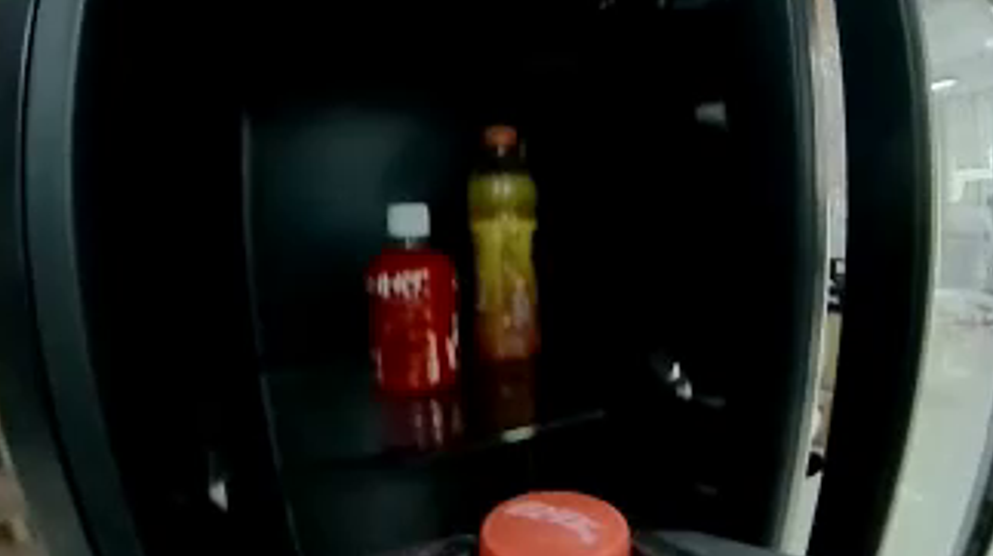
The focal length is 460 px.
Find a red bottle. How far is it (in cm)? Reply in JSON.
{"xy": [410, 284], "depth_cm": 31.9}
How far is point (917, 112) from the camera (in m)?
0.187
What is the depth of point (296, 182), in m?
0.389
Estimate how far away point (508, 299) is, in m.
0.398
